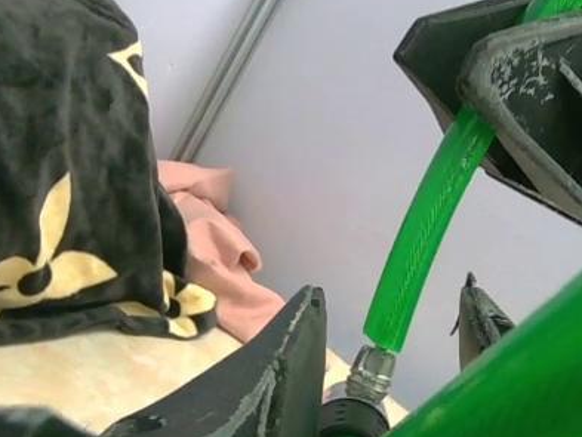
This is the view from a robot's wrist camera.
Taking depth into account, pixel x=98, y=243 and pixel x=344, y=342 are 18.4 in apart.
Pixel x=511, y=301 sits 34.1 in from the camera.
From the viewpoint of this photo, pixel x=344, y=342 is 39.0 in away.
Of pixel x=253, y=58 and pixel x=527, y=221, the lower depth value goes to pixel x=527, y=221.
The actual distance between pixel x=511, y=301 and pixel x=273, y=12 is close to 22.7 in.
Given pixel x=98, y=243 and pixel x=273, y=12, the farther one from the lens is pixel x=273, y=12.
